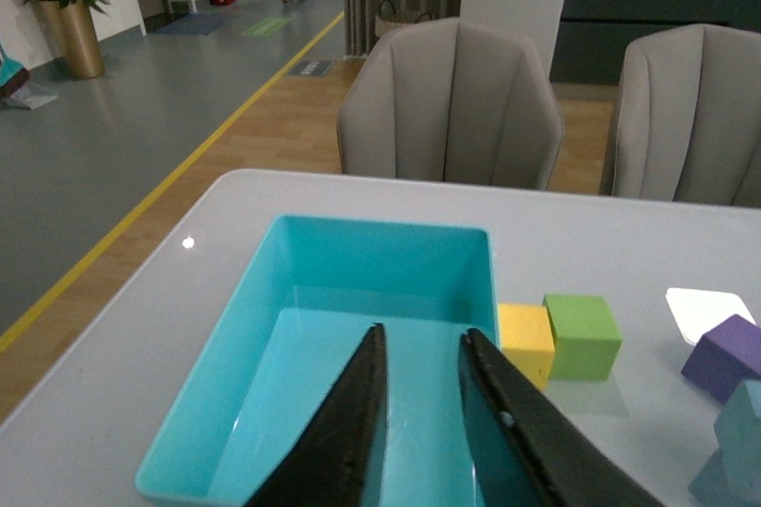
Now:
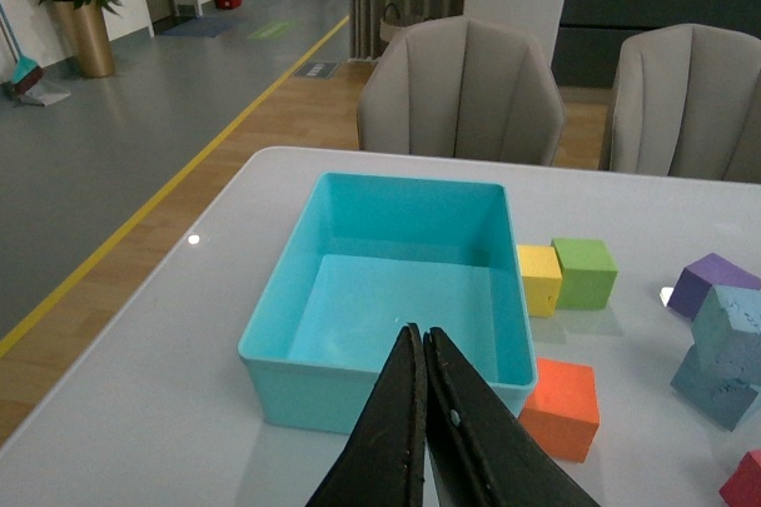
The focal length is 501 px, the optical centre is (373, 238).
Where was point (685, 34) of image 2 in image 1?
[695, 36]
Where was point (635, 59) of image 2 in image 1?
[640, 65]
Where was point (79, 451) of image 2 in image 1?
out of view
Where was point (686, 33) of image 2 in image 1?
[697, 35]
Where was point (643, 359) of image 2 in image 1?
[653, 450]
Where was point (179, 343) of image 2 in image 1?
[100, 428]
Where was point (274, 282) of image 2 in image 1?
[198, 371]
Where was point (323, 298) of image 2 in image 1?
[275, 366]
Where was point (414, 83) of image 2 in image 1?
[397, 95]
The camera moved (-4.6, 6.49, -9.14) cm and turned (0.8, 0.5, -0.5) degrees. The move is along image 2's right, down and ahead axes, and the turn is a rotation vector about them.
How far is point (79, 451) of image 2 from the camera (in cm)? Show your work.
In image 1: out of view, so can't triangulate
Depth by eye ≈ 43.9 cm
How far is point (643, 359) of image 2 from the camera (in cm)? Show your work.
In image 1: (653, 450)
Lens distortion: small
Corrected for the turn = (653, 450) rotated by (-0.8, -0.5, 0.5) degrees = (647, 460)
Disparity in y = 460 − 359 = 101 px
Pixels from centre = 460 − 238 = 222 px
Depth = (focal length × move down − pixels from centre × move ahead) / disparity = (501 × 6.49 − 222 × (-9.14)) / 101 = (3251.49 − (-2029.08)) / 101 = 5280.57 / 101 = 52.3 cm
